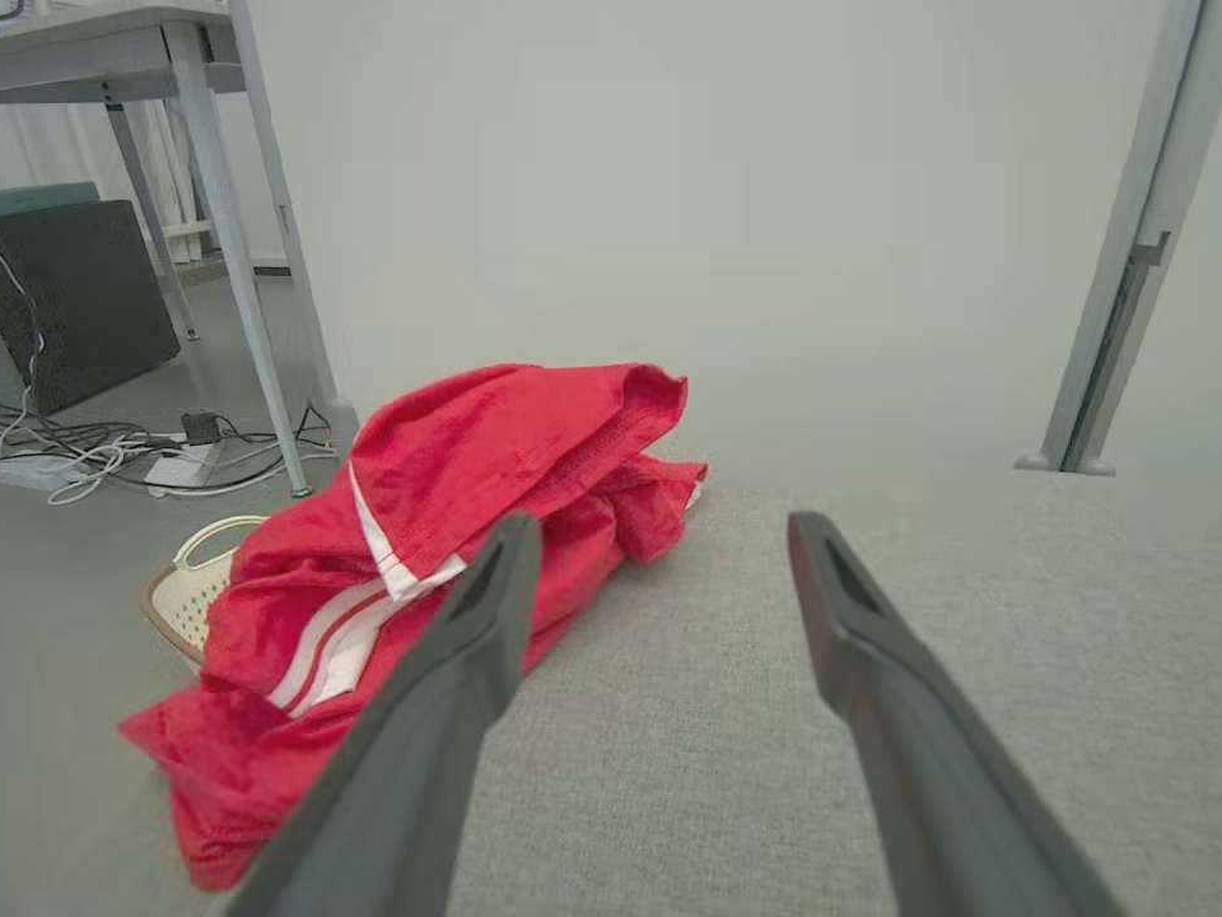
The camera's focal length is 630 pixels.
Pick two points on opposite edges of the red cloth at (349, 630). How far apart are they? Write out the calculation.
Physical span ≈ 23.6 cm
Edges: (171, 786), (653, 367)
Apparent span = √((653 − 171)² + (786 − 367)²) = 639 px
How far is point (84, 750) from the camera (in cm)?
69.6
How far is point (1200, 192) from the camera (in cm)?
60.5
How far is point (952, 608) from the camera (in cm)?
30.2
